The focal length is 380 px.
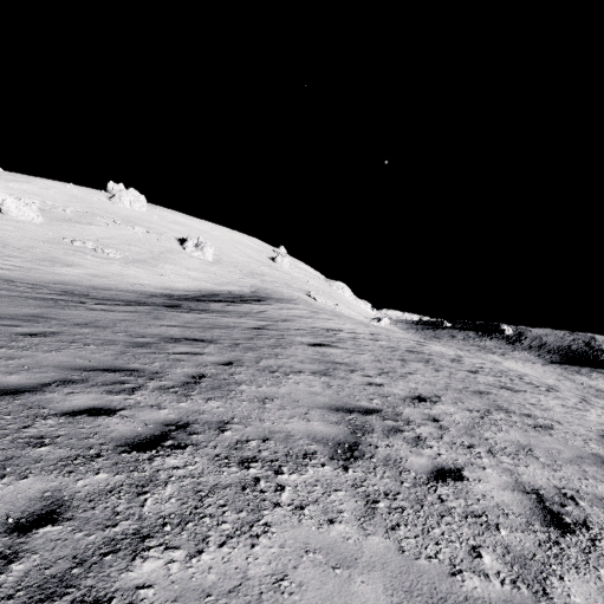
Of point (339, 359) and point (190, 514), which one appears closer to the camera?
point (190, 514)

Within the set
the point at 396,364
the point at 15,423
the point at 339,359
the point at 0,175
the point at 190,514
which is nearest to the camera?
the point at 190,514

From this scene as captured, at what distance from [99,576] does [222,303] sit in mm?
24856

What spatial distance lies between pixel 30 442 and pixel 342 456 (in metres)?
3.06

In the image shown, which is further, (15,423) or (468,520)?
(15,423)

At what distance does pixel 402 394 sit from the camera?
8.00 meters

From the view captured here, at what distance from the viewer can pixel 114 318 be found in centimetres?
1196

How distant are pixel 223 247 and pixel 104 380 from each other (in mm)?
73280

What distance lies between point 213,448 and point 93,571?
178 cm

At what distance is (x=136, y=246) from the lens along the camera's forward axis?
52.7 meters

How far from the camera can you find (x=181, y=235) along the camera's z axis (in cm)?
6971

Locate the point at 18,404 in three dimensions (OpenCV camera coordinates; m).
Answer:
(-3.15, 1.15, 4.05)

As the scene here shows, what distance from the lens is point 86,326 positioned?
9.69 m

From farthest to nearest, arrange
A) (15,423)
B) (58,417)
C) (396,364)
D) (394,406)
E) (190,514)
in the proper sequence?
(396,364) > (394,406) > (58,417) > (15,423) > (190,514)

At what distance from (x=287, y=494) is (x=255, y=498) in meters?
0.29

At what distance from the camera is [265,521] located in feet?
8.85

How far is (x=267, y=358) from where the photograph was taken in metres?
9.03

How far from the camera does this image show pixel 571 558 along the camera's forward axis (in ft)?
10.1

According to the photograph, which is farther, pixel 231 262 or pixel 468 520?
pixel 231 262

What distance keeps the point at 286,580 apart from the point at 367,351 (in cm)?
1185

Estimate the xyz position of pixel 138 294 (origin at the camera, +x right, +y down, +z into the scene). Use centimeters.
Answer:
(-1127, -41, 2588)

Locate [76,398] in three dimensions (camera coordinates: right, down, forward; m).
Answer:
(-2.78, 1.21, 4.51)

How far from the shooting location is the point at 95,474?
2911mm
